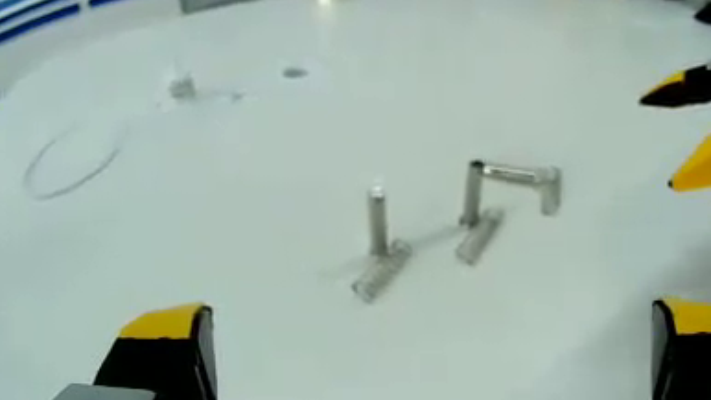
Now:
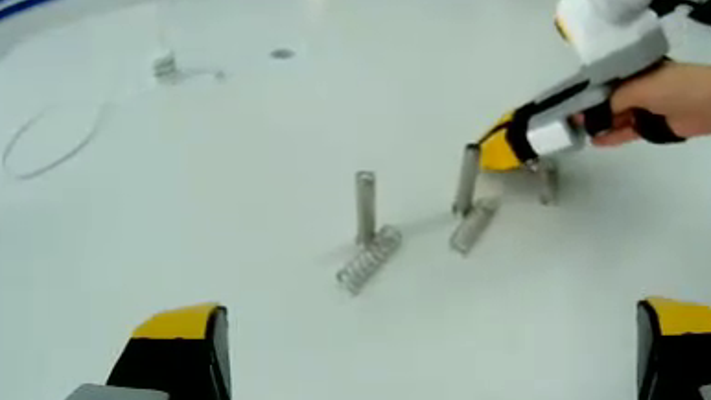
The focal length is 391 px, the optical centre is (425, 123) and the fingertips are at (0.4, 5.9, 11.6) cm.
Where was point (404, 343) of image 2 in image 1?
[414, 348]
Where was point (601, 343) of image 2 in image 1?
[607, 345]
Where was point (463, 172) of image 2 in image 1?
[468, 187]
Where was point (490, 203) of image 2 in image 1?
[496, 214]
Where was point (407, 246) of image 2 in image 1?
[417, 257]
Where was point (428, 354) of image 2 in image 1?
[437, 358]
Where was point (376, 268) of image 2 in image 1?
[389, 279]
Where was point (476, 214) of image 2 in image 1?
[482, 225]
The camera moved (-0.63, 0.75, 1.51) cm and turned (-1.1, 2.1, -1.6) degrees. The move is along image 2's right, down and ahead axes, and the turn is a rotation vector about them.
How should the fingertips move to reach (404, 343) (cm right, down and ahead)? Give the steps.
Match in image 1: (414, 348)
Lens distortion: significant, but it mostly cancels in the depth
Without the rotation = (414, 348) rotated by (1.1, -2.1, 1.6) degrees = (394, 338)
Shift in x = 394 - 404 = -10 px
Pixels from centre = 394 - 425 = -31 px
Depth = (focal length * move right - pixels from centre * move ahead) / shift = (391 * (-0.63) - (-31) * 1.51) / (-10) = (-246.33 - (-46.81)) / (-10) = -199.52 / (-10) = 20.0 cm
Right of the camera ≈ -1.2 cm
Down from the camera ≈ 12.7 cm
From the fingertips = (right, down, depth) - fingertips = (-1.2, 12.7, 20.0) - (0.4, 5.9, 11.6) = (-1.6, 6.8, 8.4) cm
Would the fingertips close on that exact spot? no
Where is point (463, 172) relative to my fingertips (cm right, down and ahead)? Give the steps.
Match in image 1: (468, 187)
Lens distortion: small
Without the rotation = (468, 187) rotated by (1.1, -2.1, 1.6) degrees = (452, 180)
Shift in x = 452 - 463 = -11 px
Pixels from centre = 452 - 425 = 27 px
Depth = (focal length * move right - pixels from centre * move ahead) / shift = (391 * (-0.63) - 27 * 1.51) / (-11) = (-246.33 - 40.77) / (-11) = -287.1 / (-11) = 26.1 cm
Right of the camera = (x - centre x) * depth / focal length = (463 - 425) * 26.1 / 391 = 2.5 cm
Down from the camera = (y - centre y) * depth / focal length = (172 - 123) * 26.1 / 391 = 3.3 cm
From the fingertips = (right, down, depth) - fingertips = (2.5, 3.3, 26.1) - (0.4, 5.9, 11.6) = (2.1, -2.6, 14.5) cm
Would the fingertips close on that exact spot? no
